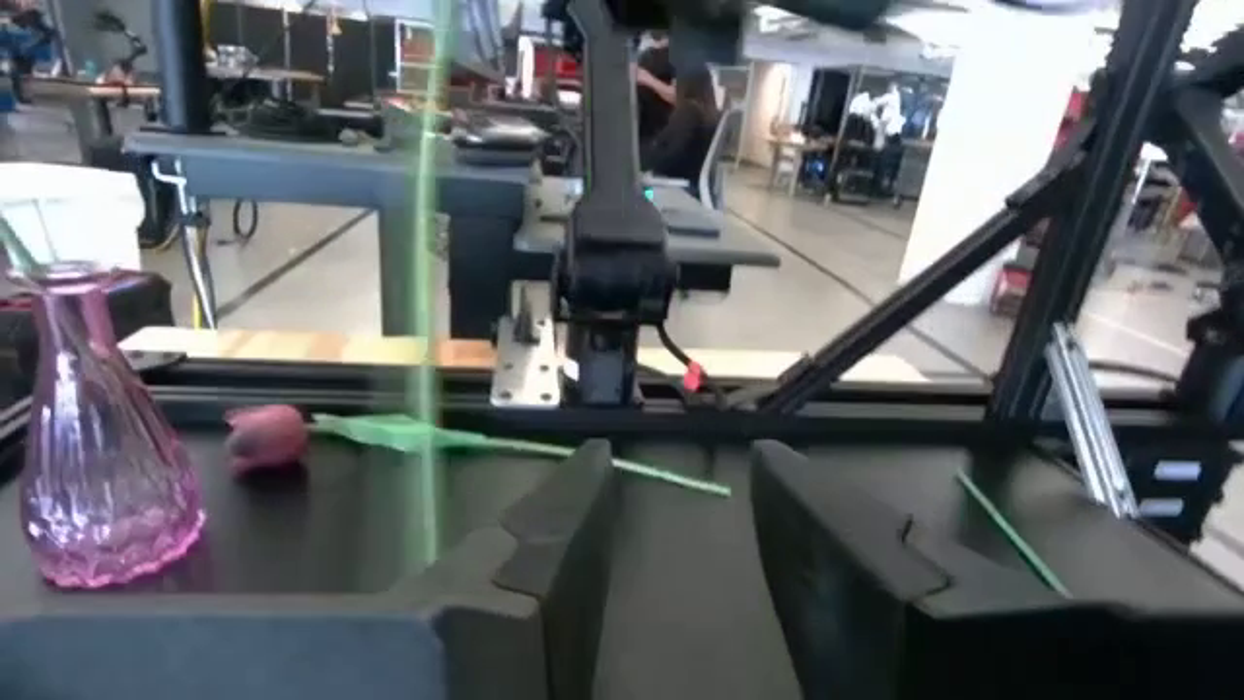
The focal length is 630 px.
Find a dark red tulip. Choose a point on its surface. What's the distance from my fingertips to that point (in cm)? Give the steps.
Where the fingertips would meet: at (686, 466), depth ≈ 11.0 cm
Dark red tulip: at (263, 438), depth ≈ 37.3 cm
Ahead = object depth − fingertip depth = 37.3 − 11.0 = 26.3 cm
Right of the fingertips ≈ -22.7 cm
Down from the fingertips ≈ 3.0 cm
Total distance = √(ahead² + right² + down²) = √(26.3² + (-22.7)² + 3.0²) = 34.9 cm
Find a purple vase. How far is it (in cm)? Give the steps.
Pixel: (98, 489)
Opposite edges: (36, 315), (138, 576)
Span in pixels = √((138 − 36)² + (576 − 315)²) = 280 px
Physical span ≈ 12.6 cm
Distance = focal length × physical span / span in pixels = 630 × 12.6 / 280 = 28.4 cm
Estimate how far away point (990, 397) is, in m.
0.537
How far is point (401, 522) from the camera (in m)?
0.352
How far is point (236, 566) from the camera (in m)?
0.308
